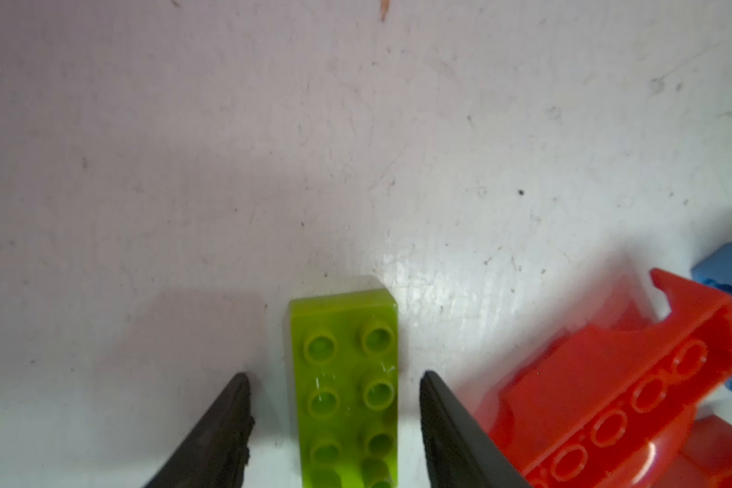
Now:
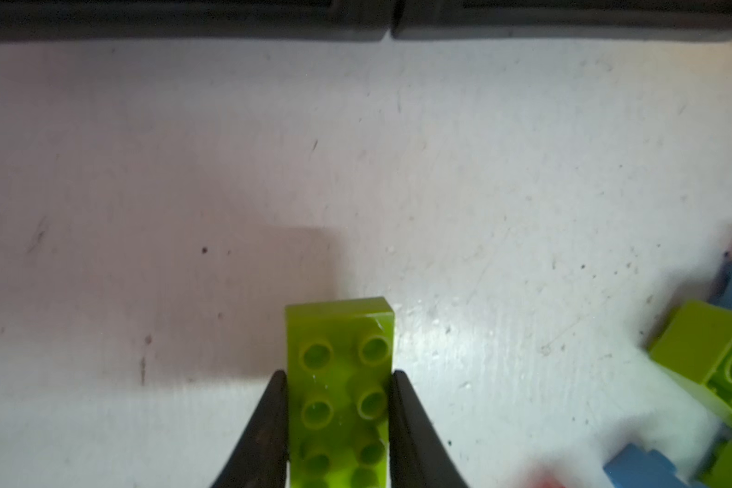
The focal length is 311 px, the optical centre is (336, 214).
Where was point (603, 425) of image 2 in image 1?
[703, 211]
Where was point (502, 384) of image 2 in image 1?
[599, 121]
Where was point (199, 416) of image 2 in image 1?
[183, 70]
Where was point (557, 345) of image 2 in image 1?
[675, 78]
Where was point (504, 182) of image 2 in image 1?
out of view
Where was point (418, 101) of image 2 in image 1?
out of view
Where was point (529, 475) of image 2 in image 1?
[607, 260]
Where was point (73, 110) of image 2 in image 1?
out of view
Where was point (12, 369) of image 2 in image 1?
out of view
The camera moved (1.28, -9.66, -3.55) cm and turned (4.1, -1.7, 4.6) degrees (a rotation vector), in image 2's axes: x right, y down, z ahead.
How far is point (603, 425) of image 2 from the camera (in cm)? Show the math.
Match in image 1: (703, 211)
Lens distortion: small, but non-square pixels can throw off triangulation
Depth ≈ 14.5 cm
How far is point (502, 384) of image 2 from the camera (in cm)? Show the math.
Match in image 1: (599, 121)
Lens distortion: small, but non-square pixels can throw off triangulation
Depth ≈ 13.4 cm
